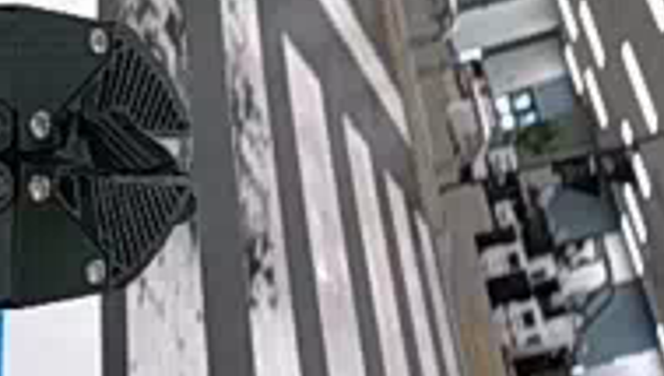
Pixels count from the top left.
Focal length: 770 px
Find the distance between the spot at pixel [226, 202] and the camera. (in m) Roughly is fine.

around 2.7 m

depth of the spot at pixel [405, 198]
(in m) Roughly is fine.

around 6.2 m

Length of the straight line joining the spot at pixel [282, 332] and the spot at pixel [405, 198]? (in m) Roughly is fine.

around 3.4 m

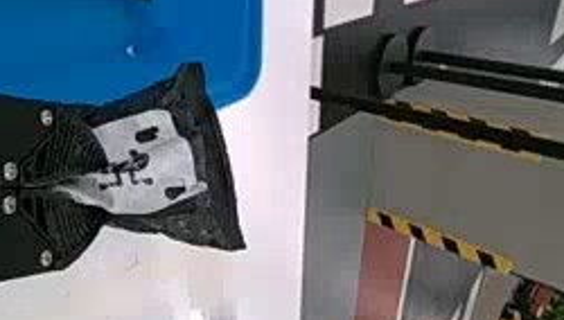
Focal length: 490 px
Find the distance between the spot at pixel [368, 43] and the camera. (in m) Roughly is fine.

around 2.3 m

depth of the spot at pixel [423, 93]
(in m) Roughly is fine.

around 2.7 m

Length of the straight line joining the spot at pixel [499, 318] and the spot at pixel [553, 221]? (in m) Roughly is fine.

around 8.9 m

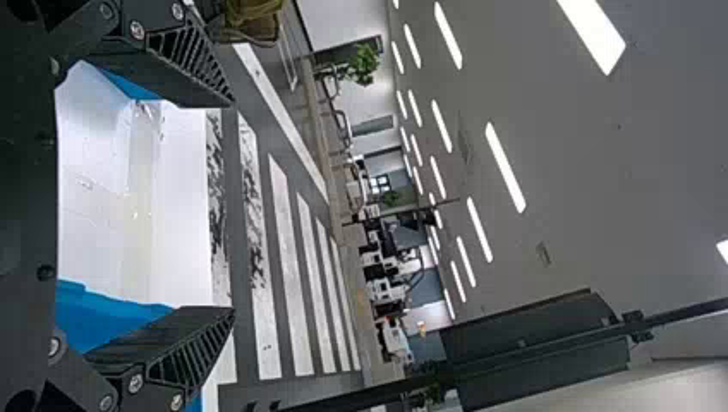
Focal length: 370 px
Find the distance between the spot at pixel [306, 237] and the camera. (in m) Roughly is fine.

around 4.7 m

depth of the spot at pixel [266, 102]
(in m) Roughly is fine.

around 4.5 m

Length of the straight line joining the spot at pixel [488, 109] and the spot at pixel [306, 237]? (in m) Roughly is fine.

around 2.9 m

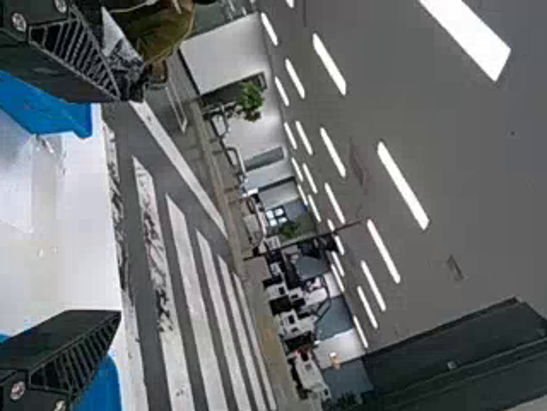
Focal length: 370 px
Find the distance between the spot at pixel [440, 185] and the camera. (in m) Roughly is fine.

around 3.9 m

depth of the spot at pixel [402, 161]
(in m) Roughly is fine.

around 4.6 m

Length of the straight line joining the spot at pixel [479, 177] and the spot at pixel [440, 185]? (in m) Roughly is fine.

around 0.7 m

